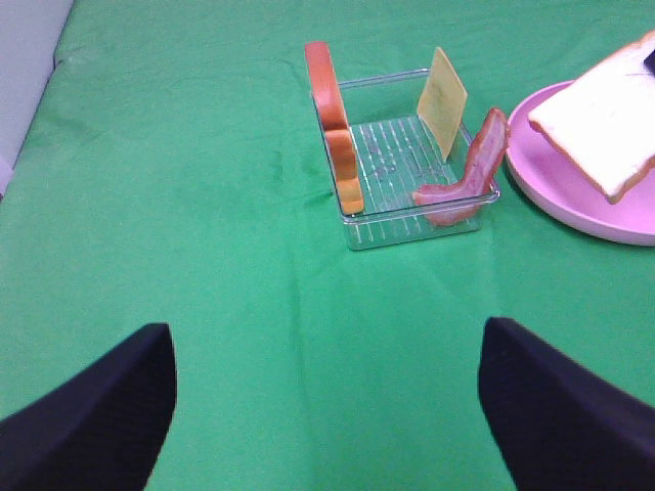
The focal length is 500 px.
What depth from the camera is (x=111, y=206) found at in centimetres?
50.5

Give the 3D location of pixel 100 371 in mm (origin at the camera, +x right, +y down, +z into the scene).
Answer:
(-41, 27, 92)

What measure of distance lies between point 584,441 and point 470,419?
0.29m

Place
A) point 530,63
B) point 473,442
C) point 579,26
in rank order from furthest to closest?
point 579,26
point 530,63
point 473,442

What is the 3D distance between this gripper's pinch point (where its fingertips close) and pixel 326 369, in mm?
269

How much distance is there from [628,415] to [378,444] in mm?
291

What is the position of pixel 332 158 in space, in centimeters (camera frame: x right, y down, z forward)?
(0.5, -5.4, 41.6)

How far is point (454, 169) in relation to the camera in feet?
1.65

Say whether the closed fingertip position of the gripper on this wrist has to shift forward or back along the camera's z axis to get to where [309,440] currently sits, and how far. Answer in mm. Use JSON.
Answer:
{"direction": "forward", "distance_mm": 226}

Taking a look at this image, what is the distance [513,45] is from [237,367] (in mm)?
516

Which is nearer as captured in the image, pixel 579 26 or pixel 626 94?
pixel 626 94

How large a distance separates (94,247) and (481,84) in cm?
45.3

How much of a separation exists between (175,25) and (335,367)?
1.877ft

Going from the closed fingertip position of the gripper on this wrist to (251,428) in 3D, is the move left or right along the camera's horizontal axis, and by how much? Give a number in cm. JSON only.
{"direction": "left", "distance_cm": 5.2}

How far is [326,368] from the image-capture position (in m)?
0.38

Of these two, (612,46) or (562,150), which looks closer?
(562,150)

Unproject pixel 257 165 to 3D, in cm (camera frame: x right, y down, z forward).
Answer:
(-7.2, -6.1, 52.9)

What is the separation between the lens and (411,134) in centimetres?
54.4

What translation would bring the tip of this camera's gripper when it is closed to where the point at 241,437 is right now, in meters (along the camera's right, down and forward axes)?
(-0.058, 0.117, 0.231)

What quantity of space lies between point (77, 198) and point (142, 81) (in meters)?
0.20

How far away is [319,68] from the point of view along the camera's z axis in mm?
397

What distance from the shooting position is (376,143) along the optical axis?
1.767 feet

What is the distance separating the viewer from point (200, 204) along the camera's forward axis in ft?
1.64

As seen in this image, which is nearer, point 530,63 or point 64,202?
point 64,202

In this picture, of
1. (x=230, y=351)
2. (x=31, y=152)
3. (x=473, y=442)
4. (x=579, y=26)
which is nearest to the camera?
(x=473, y=442)

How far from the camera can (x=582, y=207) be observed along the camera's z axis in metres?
0.46

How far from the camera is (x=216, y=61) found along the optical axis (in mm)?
662
